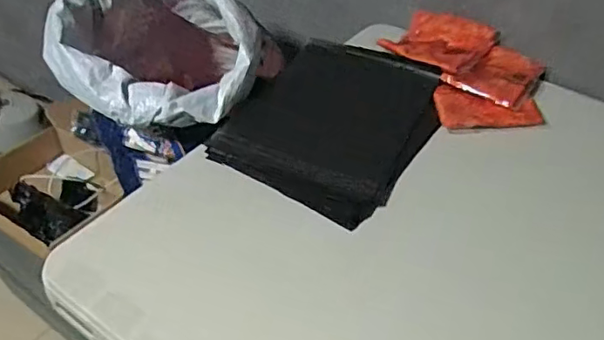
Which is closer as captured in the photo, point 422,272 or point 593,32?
point 422,272

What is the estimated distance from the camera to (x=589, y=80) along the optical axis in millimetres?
678

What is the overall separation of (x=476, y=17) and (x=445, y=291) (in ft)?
1.370

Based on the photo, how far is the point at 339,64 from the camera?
74.6 cm

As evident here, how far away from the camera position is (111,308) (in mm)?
484

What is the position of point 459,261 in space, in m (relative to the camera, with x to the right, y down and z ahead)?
(0.163, 0.095, 0.542)

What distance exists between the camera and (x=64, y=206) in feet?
3.311

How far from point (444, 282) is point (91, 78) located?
46.3cm

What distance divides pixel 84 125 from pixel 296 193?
685 millimetres

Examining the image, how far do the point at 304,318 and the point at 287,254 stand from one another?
0.224 feet

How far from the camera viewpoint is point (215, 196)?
57.6cm

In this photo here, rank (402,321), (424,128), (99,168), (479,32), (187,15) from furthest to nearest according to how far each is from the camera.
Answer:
(99,168)
(187,15)
(479,32)
(424,128)
(402,321)

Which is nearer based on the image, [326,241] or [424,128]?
[326,241]

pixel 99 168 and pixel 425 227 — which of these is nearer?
pixel 425 227

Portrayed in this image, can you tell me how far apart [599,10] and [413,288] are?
1.365 ft

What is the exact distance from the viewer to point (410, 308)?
52.7cm

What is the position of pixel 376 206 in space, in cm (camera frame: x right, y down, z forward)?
(7.8, 3.9, 56.2)

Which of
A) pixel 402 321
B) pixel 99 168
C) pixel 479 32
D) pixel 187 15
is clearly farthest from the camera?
pixel 99 168

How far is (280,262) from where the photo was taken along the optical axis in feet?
1.775

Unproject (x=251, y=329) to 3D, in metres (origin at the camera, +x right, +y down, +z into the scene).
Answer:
(-0.047, 0.150, 0.497)

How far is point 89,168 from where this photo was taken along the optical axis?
1.137 m

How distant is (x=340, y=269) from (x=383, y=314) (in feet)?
0.201

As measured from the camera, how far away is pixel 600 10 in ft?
2.164
